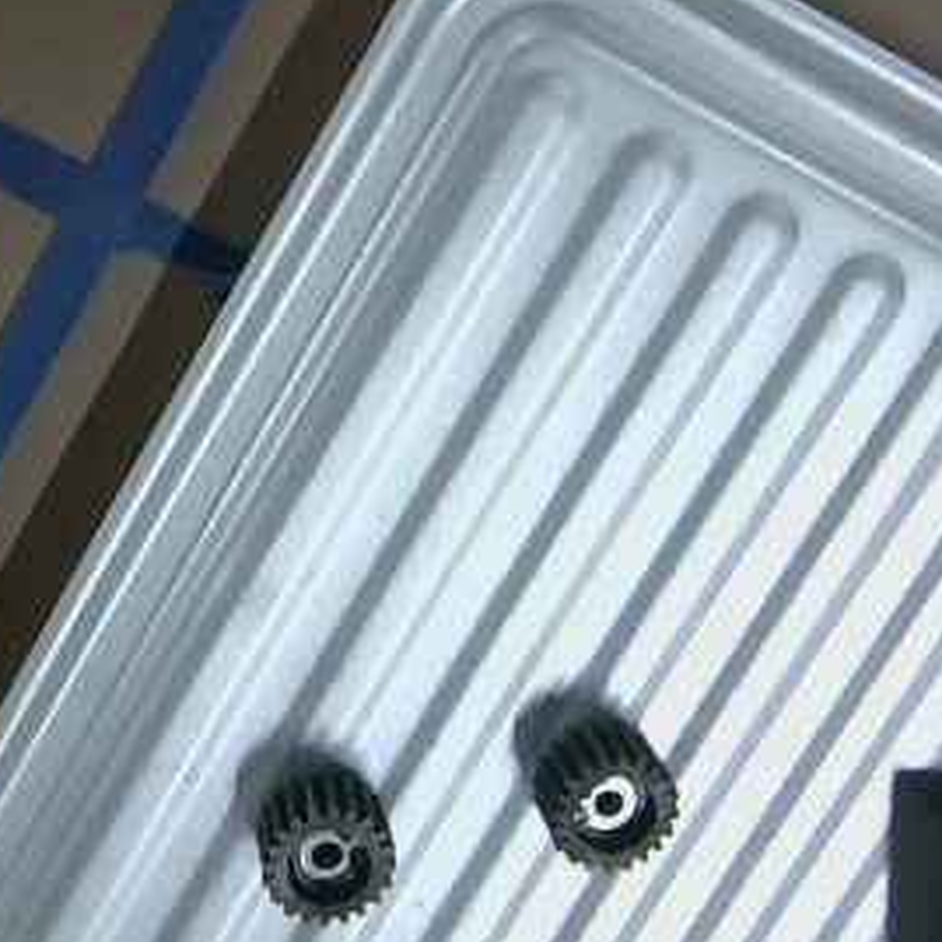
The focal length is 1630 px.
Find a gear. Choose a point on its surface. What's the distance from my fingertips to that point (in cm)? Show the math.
Where the fingertips would meet: at (410, 821), depth ≈ 16.0 cm
Gear: at (327, 838), depth ≈ 25.8 cm
Forward = object depth - fingertip depth = 25.8 - 16.0 = 9.8 cm
Right of the fingertips ≈ -0.6 cm
Down from the fingertips ≈ 3.8 cm
Distance = √(forward² + right² + down²) = √(9.8² + (-0.6)² + 3.8²) = 10.5 cm
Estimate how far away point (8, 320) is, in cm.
25.1
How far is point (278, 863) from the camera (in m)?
0.254
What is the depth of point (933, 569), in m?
0.267
